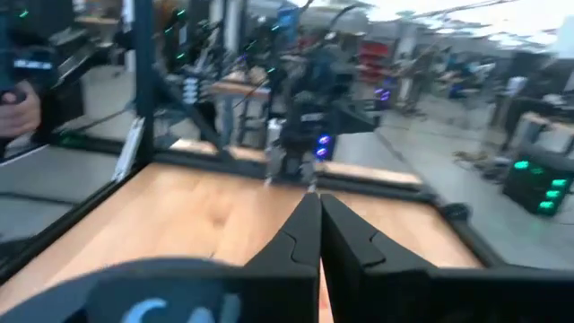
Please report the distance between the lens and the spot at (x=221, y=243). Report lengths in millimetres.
491 mm
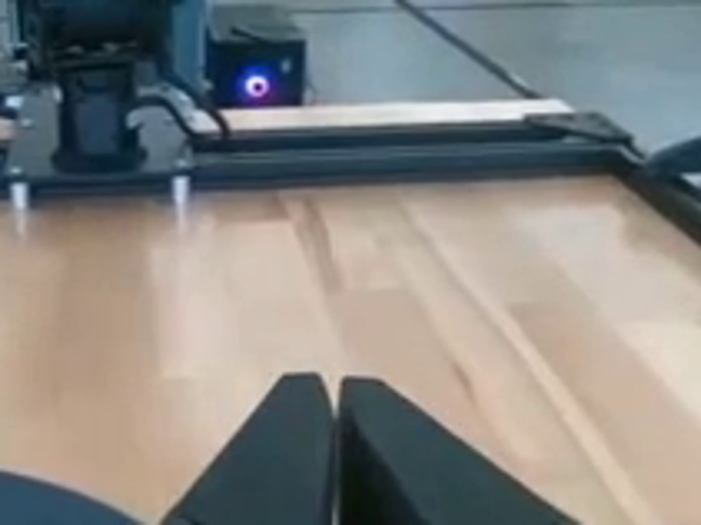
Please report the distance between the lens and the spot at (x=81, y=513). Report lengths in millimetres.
402 mm
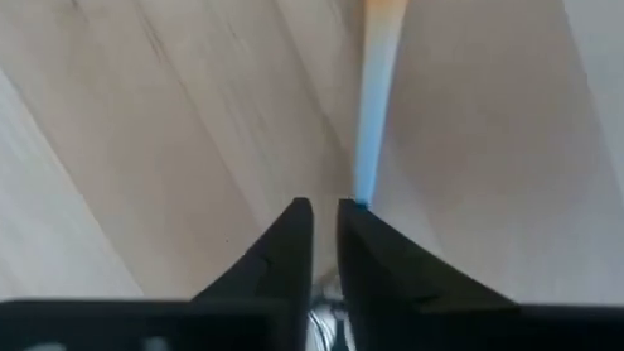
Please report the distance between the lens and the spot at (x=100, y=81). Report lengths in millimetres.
114 mm
